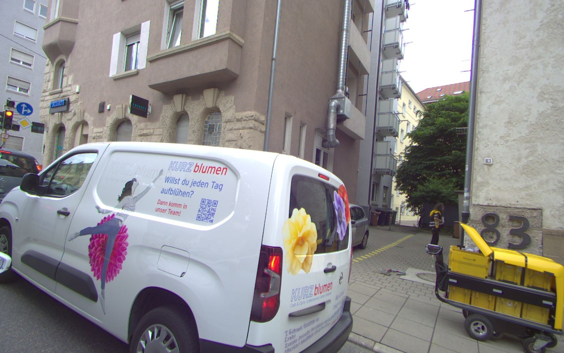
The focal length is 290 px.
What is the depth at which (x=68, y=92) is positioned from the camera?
14007 mm

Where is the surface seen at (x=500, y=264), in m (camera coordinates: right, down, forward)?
(2.91, 1.03, 3.88)

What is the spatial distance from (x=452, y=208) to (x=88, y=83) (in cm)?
2072

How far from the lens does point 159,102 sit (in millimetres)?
10244

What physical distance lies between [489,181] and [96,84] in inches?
577

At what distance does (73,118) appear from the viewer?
1356cm

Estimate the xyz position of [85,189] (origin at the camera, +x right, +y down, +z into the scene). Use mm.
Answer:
(-2267, 56, 3332)

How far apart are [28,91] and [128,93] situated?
1072 inches

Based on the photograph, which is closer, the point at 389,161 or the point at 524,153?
the point at 524,153

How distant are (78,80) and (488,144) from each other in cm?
1623

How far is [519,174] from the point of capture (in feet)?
15.8

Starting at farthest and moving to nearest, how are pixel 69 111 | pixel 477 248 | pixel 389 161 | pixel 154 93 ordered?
1. pixel 389 161
2. pixel 69 111
3. pixel 154 93
4. pixel 477 248

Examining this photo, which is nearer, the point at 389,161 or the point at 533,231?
the point at 533,231

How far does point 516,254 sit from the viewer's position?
3773mm

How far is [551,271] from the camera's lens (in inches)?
144

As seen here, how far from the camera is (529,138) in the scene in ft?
15.7

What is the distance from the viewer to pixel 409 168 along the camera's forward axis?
21834 millimetres

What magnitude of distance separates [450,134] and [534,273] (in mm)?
21549

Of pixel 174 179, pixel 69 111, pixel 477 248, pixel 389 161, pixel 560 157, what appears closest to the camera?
pixel 174 179

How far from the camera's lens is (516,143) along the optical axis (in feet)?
15.9

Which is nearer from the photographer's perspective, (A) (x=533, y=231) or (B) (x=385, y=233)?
(A) (x=533, y=231)

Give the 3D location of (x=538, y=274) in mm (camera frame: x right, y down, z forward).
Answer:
(3267, 1111, 3719)

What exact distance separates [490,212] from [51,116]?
61.2 feet
